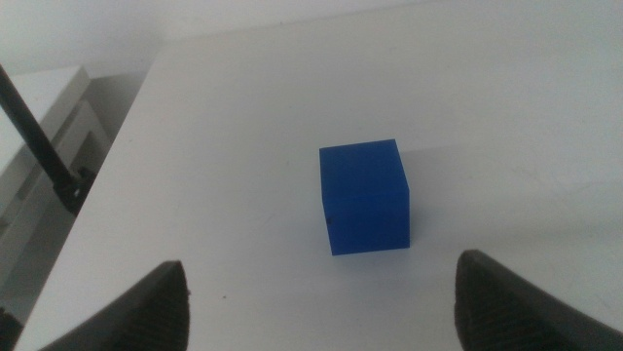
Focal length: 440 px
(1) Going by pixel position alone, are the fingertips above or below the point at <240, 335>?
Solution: above
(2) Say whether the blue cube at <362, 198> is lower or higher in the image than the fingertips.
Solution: higher
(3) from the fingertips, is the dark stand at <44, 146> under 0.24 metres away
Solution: no
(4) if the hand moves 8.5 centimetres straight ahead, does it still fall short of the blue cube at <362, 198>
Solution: yes
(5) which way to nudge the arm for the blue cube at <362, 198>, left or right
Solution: right
